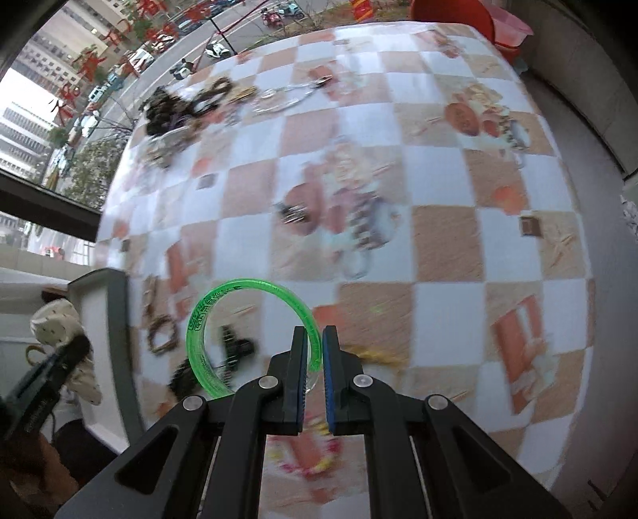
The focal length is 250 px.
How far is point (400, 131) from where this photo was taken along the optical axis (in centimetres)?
20.7

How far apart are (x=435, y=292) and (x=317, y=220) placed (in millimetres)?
118

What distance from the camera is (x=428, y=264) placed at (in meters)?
0.183

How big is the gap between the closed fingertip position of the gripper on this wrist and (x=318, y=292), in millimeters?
78

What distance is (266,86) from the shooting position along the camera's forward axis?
27.6cm

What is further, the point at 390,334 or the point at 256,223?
the point at 256,223

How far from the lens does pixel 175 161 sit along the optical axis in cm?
29.7

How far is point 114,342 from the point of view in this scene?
238 mm

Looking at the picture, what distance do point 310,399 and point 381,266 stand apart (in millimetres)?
127

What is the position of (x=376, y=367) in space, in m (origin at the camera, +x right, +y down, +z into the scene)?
(0.051, 0.076, 0.181)

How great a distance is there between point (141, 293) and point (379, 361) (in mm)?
297

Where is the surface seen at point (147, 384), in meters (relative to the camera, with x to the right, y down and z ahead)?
(-0.219, 0.147, 0.247)

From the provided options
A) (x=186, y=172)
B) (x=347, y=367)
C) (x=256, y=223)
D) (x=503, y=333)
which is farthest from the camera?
(x=186, y=172)

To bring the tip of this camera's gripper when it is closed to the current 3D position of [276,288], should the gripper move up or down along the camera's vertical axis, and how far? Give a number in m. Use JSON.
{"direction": "up", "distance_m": 0.029}

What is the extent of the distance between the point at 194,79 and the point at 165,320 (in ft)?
1.591

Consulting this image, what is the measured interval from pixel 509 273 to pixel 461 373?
0.306 ft

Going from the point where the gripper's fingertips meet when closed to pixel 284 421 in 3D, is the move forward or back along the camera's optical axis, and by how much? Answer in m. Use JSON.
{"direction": "back", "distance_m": 0.070}

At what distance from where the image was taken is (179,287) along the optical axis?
250 mm

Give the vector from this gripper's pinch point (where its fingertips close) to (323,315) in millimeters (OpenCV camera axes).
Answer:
(7, -1, 71)

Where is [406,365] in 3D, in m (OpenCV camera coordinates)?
(0.074, 0.073, 0.175)

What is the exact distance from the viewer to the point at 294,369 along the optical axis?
8.2 cm

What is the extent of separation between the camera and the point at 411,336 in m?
0.178

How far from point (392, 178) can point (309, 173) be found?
8.1 cm

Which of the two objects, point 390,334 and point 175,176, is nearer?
point 390,334

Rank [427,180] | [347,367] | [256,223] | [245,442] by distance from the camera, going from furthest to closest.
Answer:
[256,223], [427,180], [347,367], [245,442]

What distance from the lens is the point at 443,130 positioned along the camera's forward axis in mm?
194

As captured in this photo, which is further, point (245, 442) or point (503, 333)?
point (503, 333)
